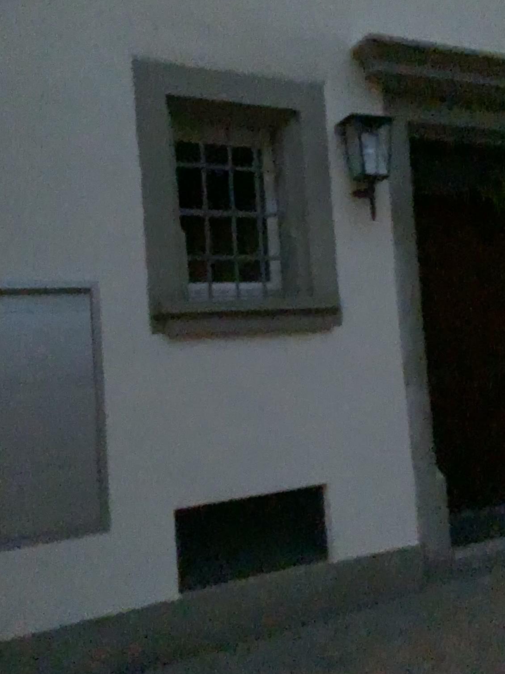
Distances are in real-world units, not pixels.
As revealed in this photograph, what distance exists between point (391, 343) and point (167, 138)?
60.0 inches

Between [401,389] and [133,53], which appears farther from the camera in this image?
[401,389]

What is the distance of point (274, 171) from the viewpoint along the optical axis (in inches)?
142

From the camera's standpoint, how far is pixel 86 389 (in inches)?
116

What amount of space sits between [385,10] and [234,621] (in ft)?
10.3

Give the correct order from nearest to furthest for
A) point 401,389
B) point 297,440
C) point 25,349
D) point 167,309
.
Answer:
point 25,349, point 167,309, point 297,440, point 401,389

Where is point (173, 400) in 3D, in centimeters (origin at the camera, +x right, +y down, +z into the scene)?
(-34, 27, 311)

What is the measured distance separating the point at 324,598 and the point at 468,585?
29.9 inches

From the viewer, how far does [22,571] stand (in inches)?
110

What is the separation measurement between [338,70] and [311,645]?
2.73m

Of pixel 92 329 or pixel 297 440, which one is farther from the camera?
pixel 297 440

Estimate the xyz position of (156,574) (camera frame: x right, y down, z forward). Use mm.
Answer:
(-401, 995, 3035)

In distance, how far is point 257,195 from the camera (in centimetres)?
366

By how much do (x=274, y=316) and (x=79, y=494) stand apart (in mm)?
1163

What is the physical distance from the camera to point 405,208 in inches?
146

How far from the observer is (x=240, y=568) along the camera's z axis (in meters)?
3.35

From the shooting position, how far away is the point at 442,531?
12.4 feet

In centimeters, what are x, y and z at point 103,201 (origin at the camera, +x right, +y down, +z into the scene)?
(-64, -58, 302)

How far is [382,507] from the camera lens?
3.57 metres

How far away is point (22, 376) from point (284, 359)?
3.92ft

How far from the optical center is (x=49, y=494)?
285 centimetres

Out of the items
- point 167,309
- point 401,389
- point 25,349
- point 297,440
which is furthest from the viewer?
point 401,389
